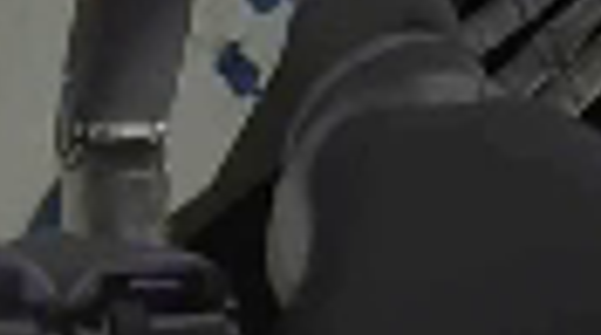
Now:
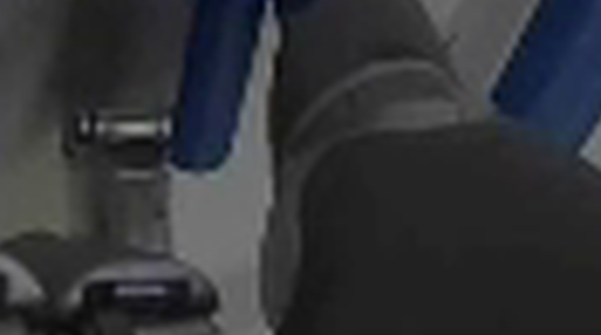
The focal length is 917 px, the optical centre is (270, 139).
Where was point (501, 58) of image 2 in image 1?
out of view
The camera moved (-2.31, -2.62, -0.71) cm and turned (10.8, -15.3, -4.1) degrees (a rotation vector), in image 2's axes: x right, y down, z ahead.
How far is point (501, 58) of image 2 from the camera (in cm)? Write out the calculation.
Same point in image 1: out of view, so can't triangulate
Depth by eye ≈ 19.1 cm
